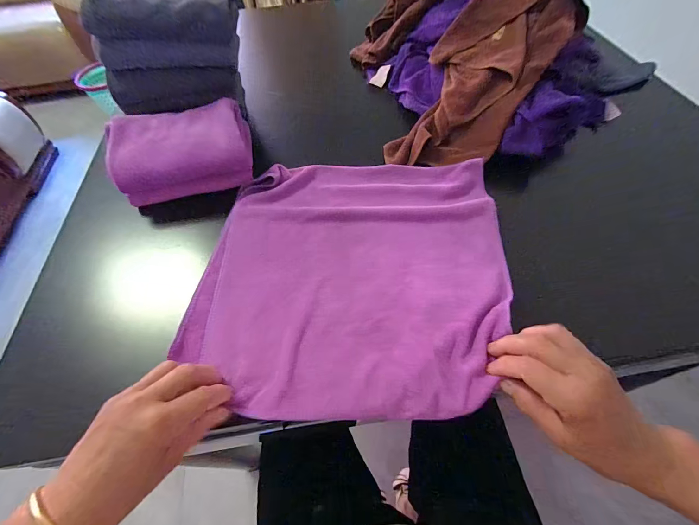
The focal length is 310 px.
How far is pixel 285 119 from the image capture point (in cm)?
78.4

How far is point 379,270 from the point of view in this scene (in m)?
0.37

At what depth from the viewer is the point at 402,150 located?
1.573ft

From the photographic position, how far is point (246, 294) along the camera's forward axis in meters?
0.35

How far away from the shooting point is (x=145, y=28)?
0.41 m

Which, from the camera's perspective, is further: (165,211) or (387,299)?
(165,211)

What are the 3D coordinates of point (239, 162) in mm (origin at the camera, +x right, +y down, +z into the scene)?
(-152, -139, 437)

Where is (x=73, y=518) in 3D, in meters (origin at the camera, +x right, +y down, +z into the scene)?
(-0.173, 0.160, 0.197)

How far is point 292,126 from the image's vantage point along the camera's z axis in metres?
0.80

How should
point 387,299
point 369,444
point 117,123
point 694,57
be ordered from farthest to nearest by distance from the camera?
1. point 369,444
2. point 694,57
3. point 117,123
4. point 387,299

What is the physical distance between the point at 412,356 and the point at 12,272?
1947mm

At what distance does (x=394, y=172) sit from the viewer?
45.9 centimetres

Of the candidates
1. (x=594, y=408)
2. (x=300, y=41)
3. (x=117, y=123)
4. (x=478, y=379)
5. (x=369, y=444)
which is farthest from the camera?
(x=369, y=444)

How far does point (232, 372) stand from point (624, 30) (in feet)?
2.98

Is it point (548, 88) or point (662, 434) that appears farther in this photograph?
point (548, 88)

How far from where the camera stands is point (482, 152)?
0.45 metres

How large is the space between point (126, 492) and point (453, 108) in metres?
0.56

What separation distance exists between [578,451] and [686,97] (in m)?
0.66

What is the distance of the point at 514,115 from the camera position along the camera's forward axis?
0.43 meters

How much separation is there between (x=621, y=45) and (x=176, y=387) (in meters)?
0.93

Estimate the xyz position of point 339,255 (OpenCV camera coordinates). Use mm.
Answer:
(-12, -8, 386)

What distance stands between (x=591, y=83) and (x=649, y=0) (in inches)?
5.73

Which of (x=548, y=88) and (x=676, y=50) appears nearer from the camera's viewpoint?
(x=548, y=88)
